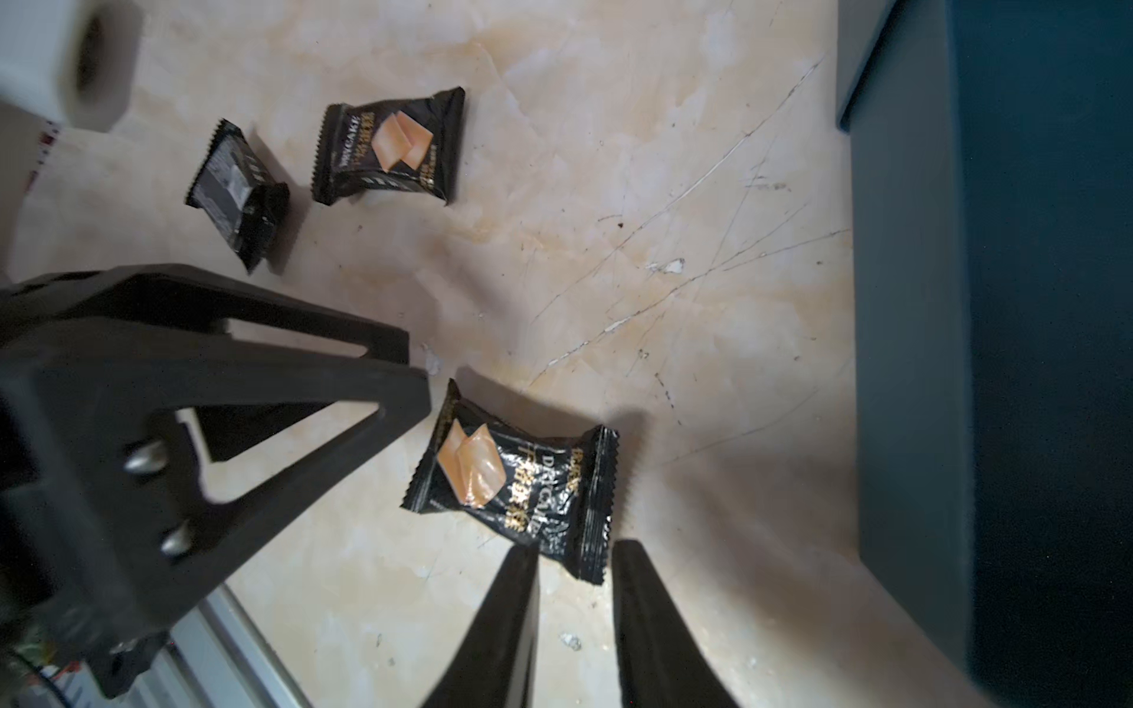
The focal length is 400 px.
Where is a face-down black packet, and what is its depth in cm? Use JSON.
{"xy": [236, 187], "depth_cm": 21.7}
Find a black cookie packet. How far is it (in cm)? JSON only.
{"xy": [521, 484], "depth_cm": 14.7}
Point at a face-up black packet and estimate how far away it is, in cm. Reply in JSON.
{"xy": [390, 146], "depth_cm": 19.0}
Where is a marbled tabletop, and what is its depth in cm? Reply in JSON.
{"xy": [612, 246], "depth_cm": 16.9}
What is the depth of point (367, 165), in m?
0.191
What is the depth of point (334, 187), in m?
0.202
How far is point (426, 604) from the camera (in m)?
0.174
